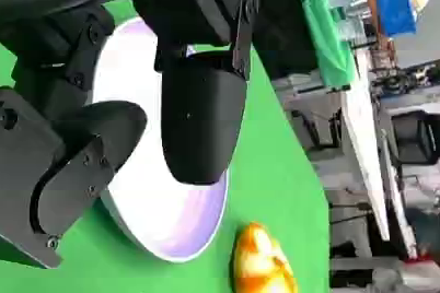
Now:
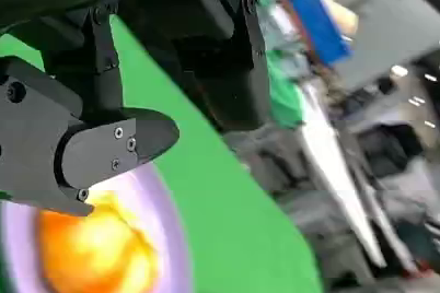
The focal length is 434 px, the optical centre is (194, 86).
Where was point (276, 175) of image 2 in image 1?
[304, 136]
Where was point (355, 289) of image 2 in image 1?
[351, 260]
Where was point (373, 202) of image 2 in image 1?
[393, 184]
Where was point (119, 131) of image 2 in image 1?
moved
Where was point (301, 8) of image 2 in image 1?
out of view
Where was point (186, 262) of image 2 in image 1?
[225, 177]
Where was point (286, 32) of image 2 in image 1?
out of view
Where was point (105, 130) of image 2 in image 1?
moved
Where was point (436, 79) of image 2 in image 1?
out of view
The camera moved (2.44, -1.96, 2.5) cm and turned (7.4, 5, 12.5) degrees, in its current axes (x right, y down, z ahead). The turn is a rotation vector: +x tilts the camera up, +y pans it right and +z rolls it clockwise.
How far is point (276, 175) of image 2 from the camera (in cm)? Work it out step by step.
Same point in image 1: (304, 136)
Lens distortion: small
With the camera's turn undone = (304, 136) rotated by (-7.4, -5, -12.5) degrees = (281, 171)
Parallax in x = 281 - 276 = 5 px, too small to triangulate
Depth by eye ≈ 292.4 cm
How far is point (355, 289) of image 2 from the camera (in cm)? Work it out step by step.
Same point in image 1: (351, 260)
Lens distortion: small
With the camera's turn undone = (351, 260) rotated by (-7.4, -5, -12.5) degrees = (358, 286)
Parallax in x = 358 - 355 = 3 px, too small to triangulate
Depth by eye ≈ 212.3 cm
